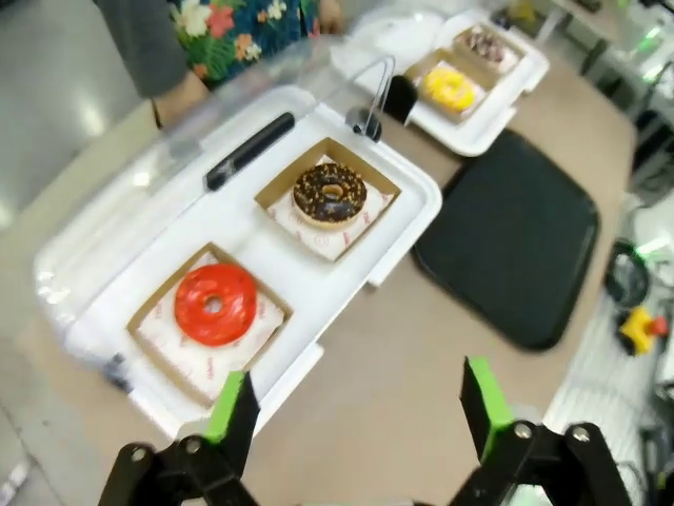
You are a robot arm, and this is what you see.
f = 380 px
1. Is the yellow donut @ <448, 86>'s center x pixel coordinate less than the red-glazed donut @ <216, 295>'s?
no
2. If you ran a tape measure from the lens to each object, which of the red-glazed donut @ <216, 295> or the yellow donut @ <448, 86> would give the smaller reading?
the red-glazed donut
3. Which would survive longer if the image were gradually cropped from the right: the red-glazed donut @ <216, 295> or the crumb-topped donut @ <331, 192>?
the red-glazed donut
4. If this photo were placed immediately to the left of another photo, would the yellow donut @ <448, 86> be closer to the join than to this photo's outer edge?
yes
